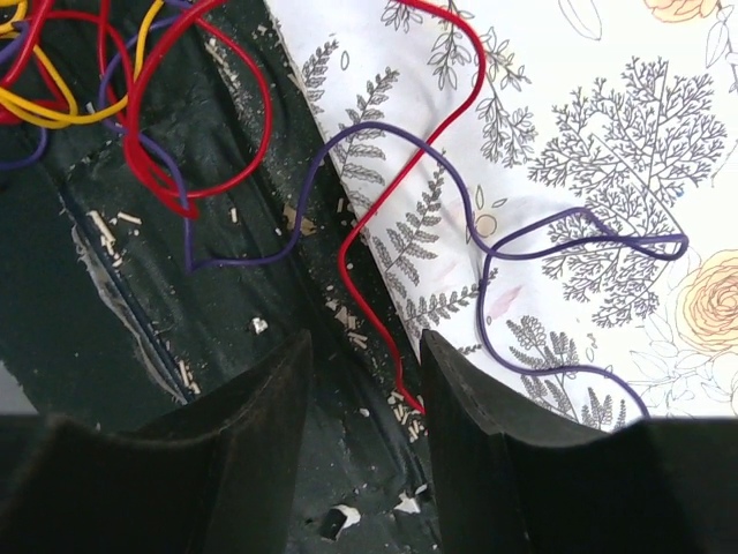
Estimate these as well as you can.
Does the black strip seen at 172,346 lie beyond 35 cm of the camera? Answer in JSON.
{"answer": false}

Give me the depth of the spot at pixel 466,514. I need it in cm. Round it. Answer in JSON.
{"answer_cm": 7}

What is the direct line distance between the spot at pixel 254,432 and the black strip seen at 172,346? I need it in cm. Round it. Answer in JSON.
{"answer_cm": 11}

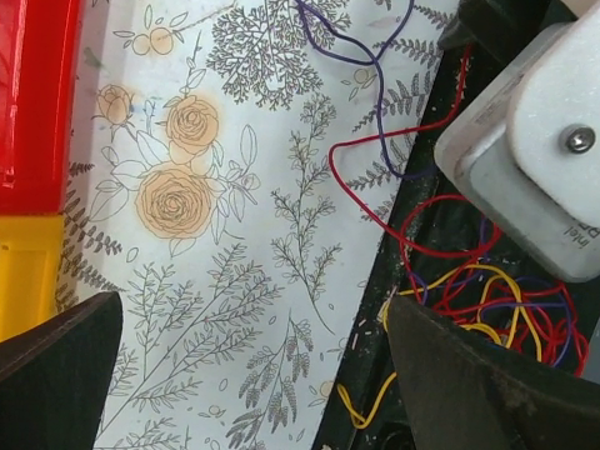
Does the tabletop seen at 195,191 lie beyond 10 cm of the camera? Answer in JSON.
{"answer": true}

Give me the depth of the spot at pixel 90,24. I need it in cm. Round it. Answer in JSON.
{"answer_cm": 23}

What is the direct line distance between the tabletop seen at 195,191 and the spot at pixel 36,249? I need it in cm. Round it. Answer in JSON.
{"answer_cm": 8}

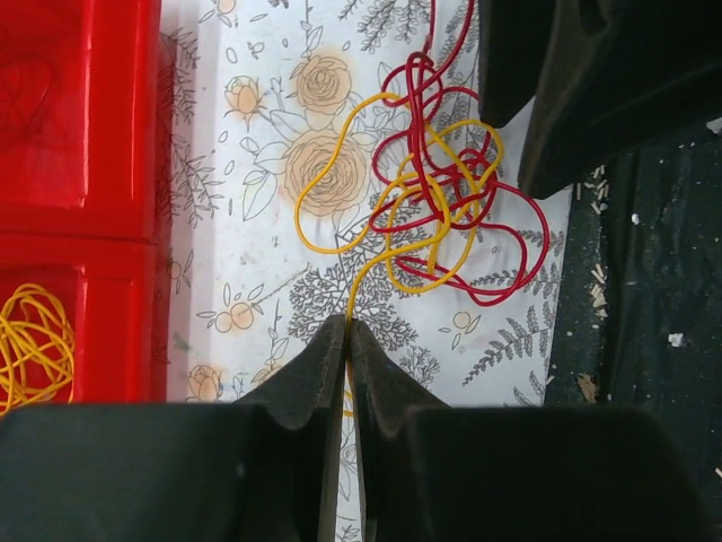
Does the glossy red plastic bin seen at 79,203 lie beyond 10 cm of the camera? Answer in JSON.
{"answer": true}

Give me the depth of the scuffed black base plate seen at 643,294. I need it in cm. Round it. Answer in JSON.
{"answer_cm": 18}

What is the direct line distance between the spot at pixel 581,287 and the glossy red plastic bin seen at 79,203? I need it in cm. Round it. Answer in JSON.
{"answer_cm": 21}

